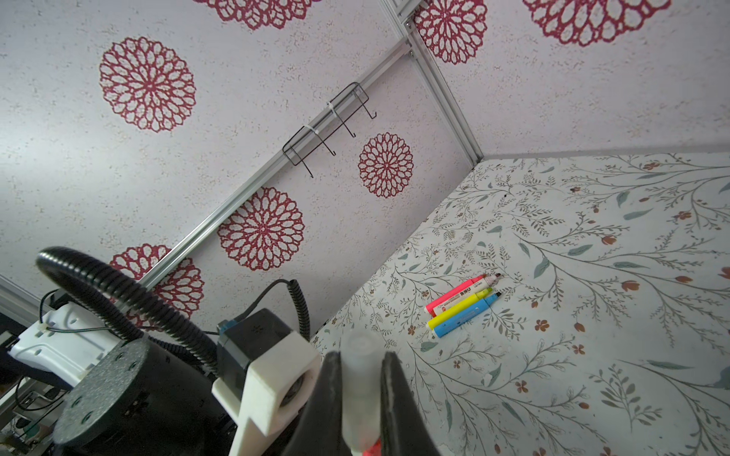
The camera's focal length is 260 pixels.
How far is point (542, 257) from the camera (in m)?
0.403
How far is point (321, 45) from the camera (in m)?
0.621
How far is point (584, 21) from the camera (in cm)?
39.6
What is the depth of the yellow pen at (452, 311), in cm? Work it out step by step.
Physical span ≈ 11.8 cm
Opposite edges: (429, 326), (491, 288)
Apparent span = √((491 − 429)² + (326 − 288)²) = 73 px
Distance = focal length × physical span ÷ apparent span = 260 × 11.8 ÷ 73 = 42.0 cm
